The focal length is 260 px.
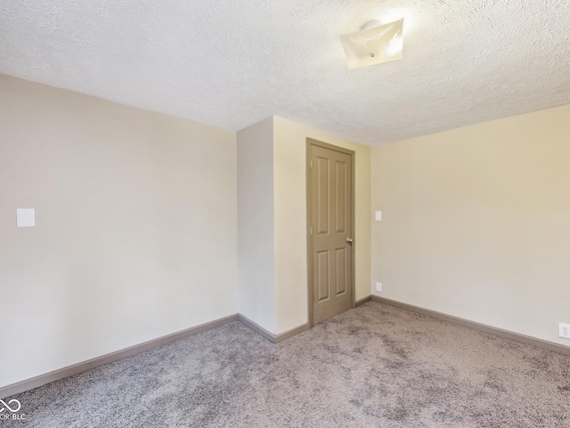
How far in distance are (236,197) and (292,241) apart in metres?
0.89

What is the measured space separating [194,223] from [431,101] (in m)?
2.54

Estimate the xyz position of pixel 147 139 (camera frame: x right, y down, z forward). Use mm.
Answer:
(-1283, -700, 2488)

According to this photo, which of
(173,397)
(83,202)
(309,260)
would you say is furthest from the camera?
(309,260)

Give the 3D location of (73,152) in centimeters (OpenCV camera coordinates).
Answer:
(-167, -49, 213)

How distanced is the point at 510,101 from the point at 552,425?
2.33 m

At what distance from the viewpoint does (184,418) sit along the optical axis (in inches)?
63.6

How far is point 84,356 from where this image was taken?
2.17 meters

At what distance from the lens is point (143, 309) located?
97.1 inches

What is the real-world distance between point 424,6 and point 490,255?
249 cm

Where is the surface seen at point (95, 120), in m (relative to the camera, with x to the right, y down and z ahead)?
(-1.57, -0.78, 2.22)

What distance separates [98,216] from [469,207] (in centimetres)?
362

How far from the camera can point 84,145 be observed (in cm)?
218

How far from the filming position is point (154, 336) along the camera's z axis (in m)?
2.53

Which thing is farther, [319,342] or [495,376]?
[319,342]

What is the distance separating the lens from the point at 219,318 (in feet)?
9.69

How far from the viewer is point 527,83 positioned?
1784 millimetres

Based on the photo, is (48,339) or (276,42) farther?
(48,339)

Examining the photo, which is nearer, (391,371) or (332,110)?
(391,371)

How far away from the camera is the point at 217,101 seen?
2.23 meters

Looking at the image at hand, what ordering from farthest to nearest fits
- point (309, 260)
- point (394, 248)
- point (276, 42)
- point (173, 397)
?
point (394, 248)
point (309, 260)
point (173, 397)
point (276, 42)

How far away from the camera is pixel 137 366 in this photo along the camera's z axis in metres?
2.20

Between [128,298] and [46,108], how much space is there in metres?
1.64
